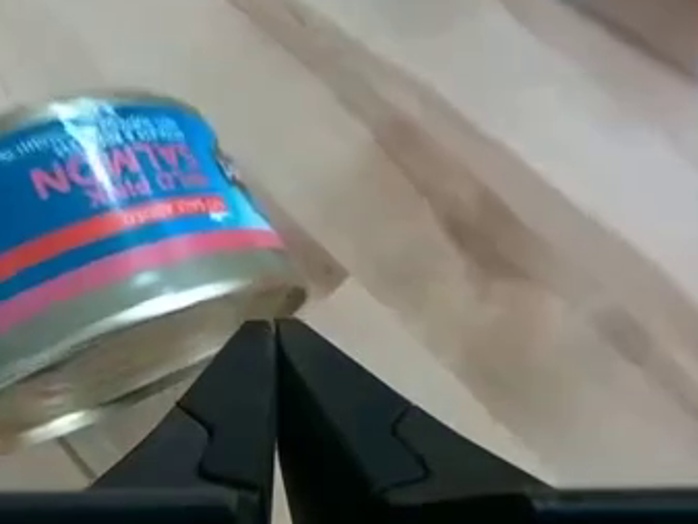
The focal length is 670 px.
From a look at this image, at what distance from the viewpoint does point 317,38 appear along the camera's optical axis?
0.644ft

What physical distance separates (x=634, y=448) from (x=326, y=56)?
13.2cm

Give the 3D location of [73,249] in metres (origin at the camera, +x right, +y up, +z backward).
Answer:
(-0.042, 0.002, -0.098)

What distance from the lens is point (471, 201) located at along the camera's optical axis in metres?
0.193

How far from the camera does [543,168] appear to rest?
0.197 m

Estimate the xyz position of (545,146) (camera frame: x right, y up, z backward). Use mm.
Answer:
(53, 32, -198)

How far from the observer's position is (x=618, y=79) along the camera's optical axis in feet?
0.670

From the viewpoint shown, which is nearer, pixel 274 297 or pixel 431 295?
pixel 274 297

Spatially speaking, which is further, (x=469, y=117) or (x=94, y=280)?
(x=469, y=117)

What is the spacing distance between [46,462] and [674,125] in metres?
0.194

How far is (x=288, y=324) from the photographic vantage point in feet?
0.335

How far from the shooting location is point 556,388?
18.7 centimetres

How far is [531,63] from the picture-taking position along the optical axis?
0.202 m

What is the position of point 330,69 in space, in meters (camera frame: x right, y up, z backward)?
(-0.006, 0.056, -0.195)

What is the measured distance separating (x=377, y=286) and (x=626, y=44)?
10.0 centimetres

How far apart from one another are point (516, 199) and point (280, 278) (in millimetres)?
94

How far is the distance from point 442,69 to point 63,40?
11.2cm

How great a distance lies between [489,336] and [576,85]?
0.248ft

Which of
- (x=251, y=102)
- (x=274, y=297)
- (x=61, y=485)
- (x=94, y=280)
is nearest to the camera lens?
(x=94, y=280)

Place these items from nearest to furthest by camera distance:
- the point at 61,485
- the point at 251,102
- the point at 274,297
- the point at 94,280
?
the point at 94,280 → the point at 274,297 → the point at 61,485 → the point at 251,102

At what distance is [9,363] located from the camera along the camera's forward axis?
93mm

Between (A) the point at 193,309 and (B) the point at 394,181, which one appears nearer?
(A) the point at 193,309

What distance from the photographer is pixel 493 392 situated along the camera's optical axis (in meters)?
0.185
